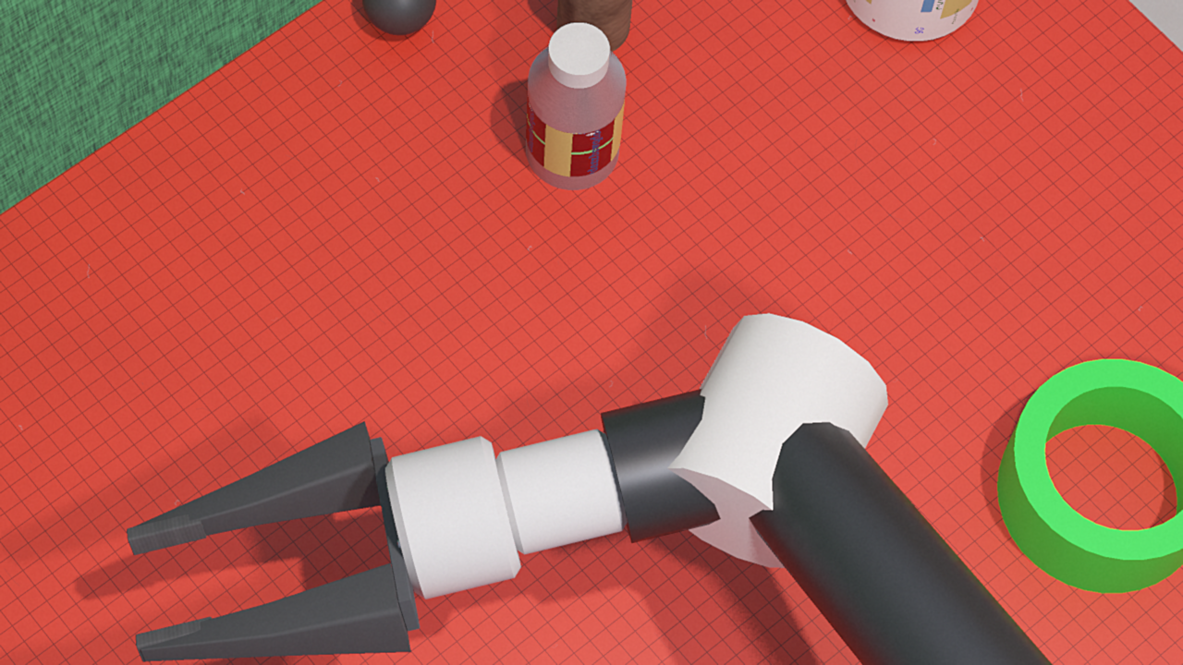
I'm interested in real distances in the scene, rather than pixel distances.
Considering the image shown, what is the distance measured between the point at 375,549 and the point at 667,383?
171 mm

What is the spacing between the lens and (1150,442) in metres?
1.363

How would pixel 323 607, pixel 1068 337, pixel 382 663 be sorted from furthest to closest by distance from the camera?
pixel 1068 337 → pixel 382 663 → pixel 323 607

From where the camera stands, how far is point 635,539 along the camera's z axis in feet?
3.885

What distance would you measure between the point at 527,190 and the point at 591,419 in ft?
0.441

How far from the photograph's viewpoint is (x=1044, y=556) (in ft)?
4.331

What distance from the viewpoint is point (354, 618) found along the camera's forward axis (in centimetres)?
114.3

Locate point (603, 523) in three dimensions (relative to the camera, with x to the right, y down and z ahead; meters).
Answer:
(0.005, 0.083, 1.179)

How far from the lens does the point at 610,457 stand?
1177 millimetres

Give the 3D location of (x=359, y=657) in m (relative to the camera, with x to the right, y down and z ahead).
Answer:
(-0.112, 0.157, 1.301)

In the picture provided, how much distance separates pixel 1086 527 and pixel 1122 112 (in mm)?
267

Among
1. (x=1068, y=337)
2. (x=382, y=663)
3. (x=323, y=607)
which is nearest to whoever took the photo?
(x=323, y=607)

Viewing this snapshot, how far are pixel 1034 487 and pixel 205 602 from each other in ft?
1.330

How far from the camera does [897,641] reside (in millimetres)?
1082

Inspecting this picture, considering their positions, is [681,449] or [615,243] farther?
[615,243]

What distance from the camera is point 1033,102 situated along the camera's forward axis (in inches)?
57.00

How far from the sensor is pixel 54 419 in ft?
4.420

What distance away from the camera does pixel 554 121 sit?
1.353 m

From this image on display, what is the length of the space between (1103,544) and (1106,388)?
0.083 m

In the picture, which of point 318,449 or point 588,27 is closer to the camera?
point 318,449

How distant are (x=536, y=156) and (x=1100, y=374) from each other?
12.17 inches

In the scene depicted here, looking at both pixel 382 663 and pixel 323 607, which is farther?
pixel 382 663

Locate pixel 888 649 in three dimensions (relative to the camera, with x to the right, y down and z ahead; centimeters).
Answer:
(12.0, 12.8, 108.5)
